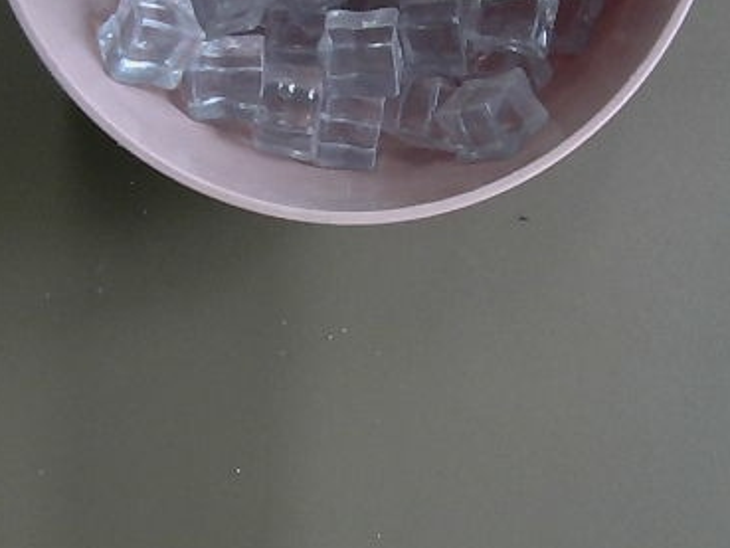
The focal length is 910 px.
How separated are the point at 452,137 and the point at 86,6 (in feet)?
0.384

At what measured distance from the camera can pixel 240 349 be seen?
0.351 meters

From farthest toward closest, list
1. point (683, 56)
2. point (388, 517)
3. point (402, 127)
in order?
point (388, 517)
point (683, 56)
point (402, 127)

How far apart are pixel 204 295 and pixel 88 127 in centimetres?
7.7

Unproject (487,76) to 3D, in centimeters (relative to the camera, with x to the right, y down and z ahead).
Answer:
(3.7, -6.0, 27.4)

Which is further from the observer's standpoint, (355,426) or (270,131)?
(355,426)

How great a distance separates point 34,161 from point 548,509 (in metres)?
0.236

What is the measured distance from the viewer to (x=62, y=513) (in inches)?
14.21

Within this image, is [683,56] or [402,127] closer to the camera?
[402,127]

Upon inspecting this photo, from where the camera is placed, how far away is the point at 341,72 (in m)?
0.286

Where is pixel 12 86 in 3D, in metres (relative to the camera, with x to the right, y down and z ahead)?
(-0.132, -0.071, 0.346)

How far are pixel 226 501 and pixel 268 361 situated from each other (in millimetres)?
57

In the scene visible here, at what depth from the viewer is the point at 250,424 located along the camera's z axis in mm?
354

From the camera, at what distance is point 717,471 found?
0.347m

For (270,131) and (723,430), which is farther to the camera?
(723,430)

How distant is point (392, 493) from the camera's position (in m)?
0.354

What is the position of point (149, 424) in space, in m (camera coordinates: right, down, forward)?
(-0.082, 0.057, 0.356)

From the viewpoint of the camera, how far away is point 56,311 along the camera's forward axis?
35.4 cm

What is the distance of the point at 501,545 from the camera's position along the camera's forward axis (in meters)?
0.354

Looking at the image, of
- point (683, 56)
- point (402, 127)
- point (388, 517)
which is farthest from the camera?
point (388, 517)

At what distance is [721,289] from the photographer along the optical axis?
1.116ft

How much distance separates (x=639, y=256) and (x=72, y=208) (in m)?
0.215

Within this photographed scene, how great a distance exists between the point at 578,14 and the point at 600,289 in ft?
0.349
